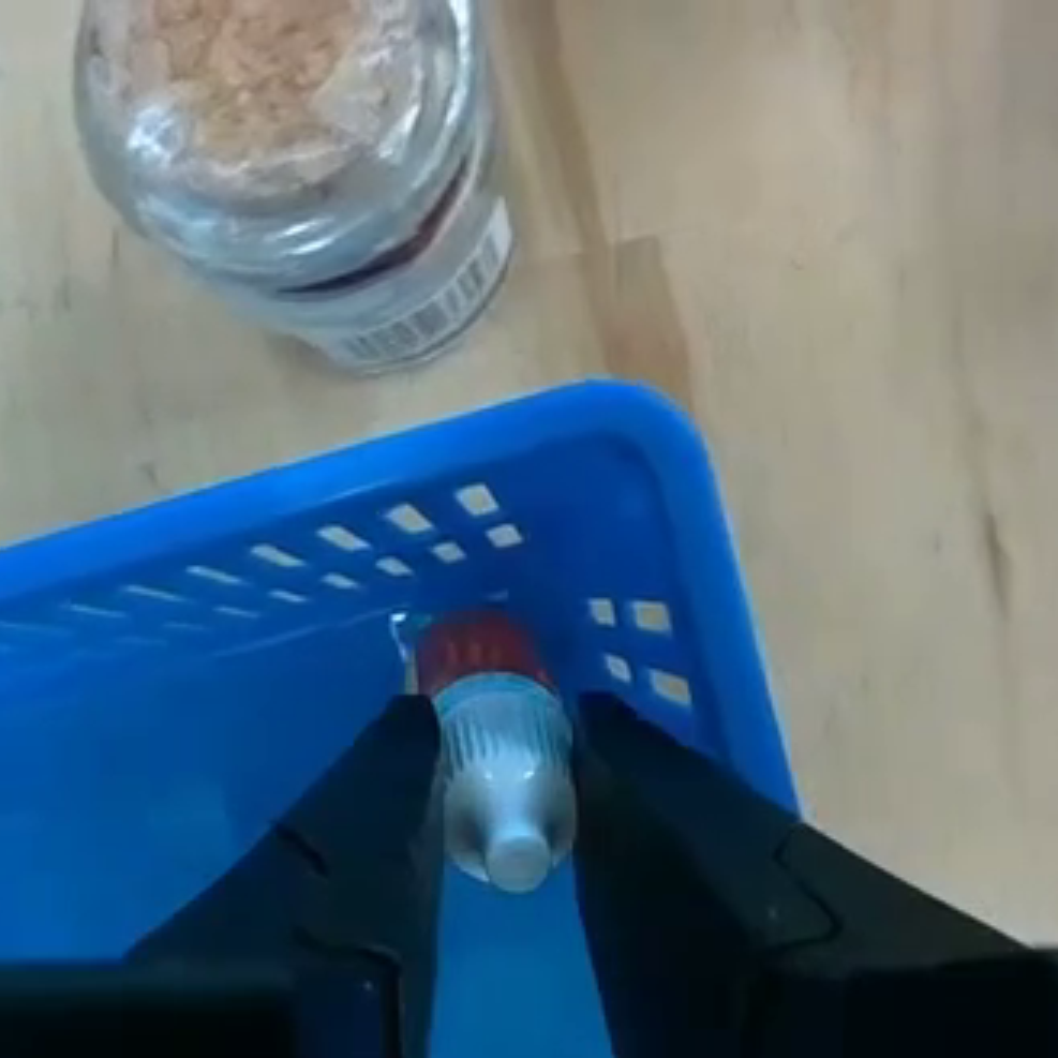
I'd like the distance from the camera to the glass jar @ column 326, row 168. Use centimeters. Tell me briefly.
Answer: Around 9.1 cm.
